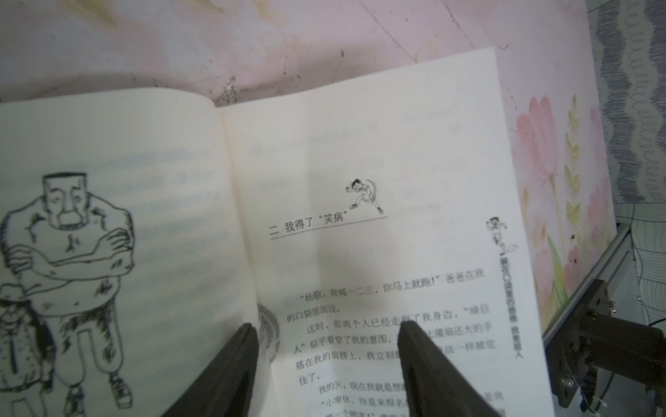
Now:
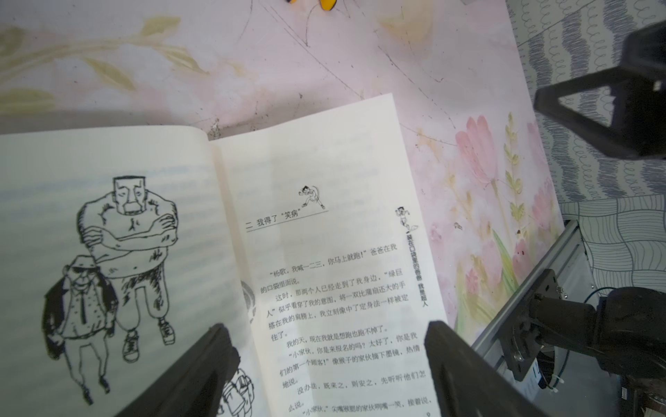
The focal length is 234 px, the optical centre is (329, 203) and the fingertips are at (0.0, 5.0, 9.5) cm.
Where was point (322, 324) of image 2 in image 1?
[370, 368]
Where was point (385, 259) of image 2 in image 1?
[467, 290]
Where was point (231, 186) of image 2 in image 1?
[249, 174]
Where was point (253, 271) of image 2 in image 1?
[278, 293]
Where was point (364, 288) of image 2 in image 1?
[433, 328]
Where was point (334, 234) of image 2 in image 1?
[394, 249]
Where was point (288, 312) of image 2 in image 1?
[322, 348]
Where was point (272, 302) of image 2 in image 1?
[301, 335]
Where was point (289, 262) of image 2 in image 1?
[328, 283]
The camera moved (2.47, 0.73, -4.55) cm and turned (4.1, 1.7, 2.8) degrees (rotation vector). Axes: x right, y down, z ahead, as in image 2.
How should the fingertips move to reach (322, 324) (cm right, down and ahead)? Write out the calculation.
Match in image 1: (370, 368)
Lens distortion: small
With the camera's turn undone = (370, 368) rotated by (-4.1, -1.7, -2.8) degrees = (374, 391)
Disparity in y = 391 − 324 = 67 px
Pixels from centre = 391 − 203 = 188 px
Depth = (focal length × move down − pixels from centre × move ahead) / disparity = (234 × 0.73 − 188 × (-4.55)) / 67 = (170.82 − (-855.4)) / 67 = 1026.22 / 67 = 15.3 cm
Right of the camera ≈ -0.5 cm
Down from the camera ≈ 7.4 cm
Offset = (right, down, depth) − fingertips = (-0.5, 7.4, 15.3) − (0.0, 5.0, 9.5) = (-0.5, 2.4, 5.8) cm
Is that point where the fingertips would close? no
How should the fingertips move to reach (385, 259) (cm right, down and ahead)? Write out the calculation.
Match in image 1: (467, 290)
Lens distortion: small
With the camera's turn undone = (467, 290) rotated by (-4.1, -1.7, -2.8) degrees = (466, 301)
Disparity in x = 466 − 385 = 81 px
Pixels from centre = 466 − 329 = 137 px
Depth = (focal length × move right − pixels from centre × move ahead) / disparity = (234 × 2.47 − 137 × (-4.55)) / 81 = (577.98 − (-623.35)) / 81 = 1201.33 / 81 = 14.8 cm
Right of the camera ≈ 3.6 cm
Down from the camera ≈ 3.3 cm
Offset = (right, down, depth) − fingertips = (3.6, 3.3, 14.8) − (0.0, 5.0, 9.5) = (3.6, -1.7, 5.3) cm
Is that point where the fingertips would close? no
